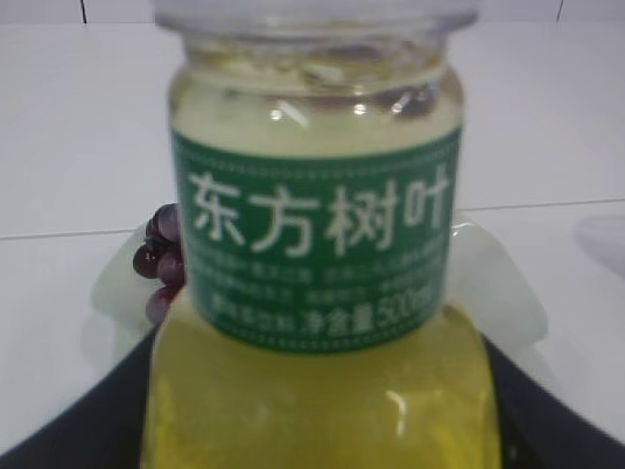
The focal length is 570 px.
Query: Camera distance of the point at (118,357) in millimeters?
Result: 320
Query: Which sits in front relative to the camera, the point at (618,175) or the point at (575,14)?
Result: point at (618,175)
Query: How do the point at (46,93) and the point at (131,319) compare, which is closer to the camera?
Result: point at (131,319)
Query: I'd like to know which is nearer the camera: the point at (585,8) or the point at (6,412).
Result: point at (6,412)
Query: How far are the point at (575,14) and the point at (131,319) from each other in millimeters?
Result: 973
